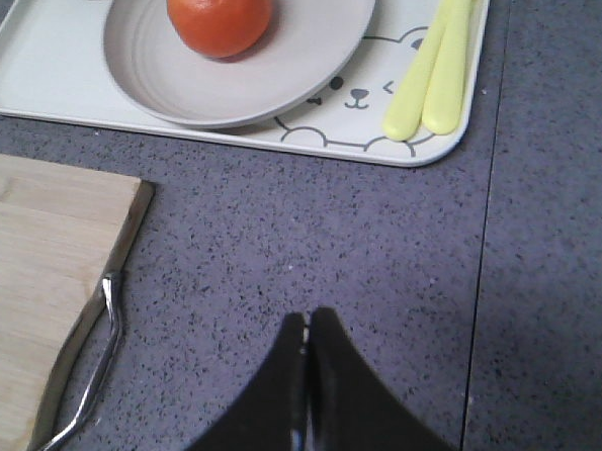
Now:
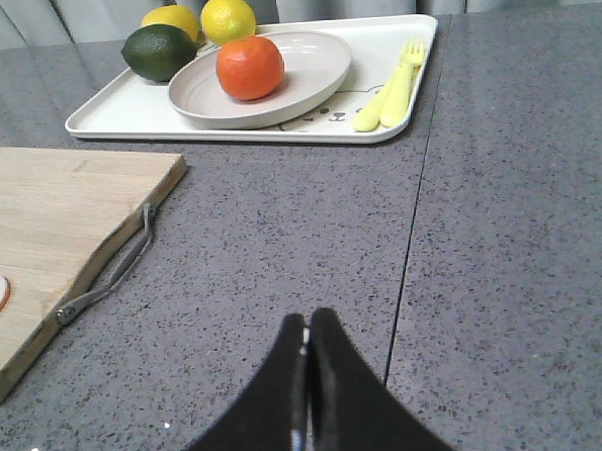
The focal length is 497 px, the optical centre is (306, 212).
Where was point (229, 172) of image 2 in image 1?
[211, 202]
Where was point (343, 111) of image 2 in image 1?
[365, 87]
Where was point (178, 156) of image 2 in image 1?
[137, 181]
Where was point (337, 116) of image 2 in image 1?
[356, 98]
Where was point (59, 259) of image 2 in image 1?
[9, 380]
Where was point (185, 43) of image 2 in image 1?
out of view
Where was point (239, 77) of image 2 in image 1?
[205, 33]
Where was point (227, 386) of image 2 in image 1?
out of view
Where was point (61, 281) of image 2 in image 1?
[18, 425]
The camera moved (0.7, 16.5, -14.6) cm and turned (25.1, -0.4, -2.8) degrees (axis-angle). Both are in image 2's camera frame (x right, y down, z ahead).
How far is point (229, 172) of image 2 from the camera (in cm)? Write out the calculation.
Same point in image 1: (211, 202)
Lens distortion: small
With the camera's turn undone = (211, 202) rotated by (-25.1, 0.4, 2.8) degrees = (201, 427)
Shift in y = 427 − 172 = 255 px
Pixels from centre = 427 − 212 = 215 px
Depth = (focal length × move down − pixels from centre × move ahead) ÷ shift = (497 × 16.5 − 215 × (-14.6)) ÷ 255 = (8200.5 − (-3139)) ÷ 255 = 11339.5 ÷ 255 = 44.5 cm
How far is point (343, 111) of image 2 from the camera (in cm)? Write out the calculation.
Same point in image 1: (365, 87)
Lens distortion: small
With the camera's turn undone = (365, 87) rotated by (-25.1, 0.4, 2.8) degrees = (369, 311)
Shift in y = 311 − 111 = 200 px
Pixels from centre = 311 − 212 = 99 px
Depth = (focal length × move down − pixels from centre × move ahead) ÷ shift = (497 × 16.5 − 99 × (-14.6)) ÷ 200 = (8200.5 − (-1445.4)) ÷ 200 = 9645.9 ÷ 200 = 48.2 cm
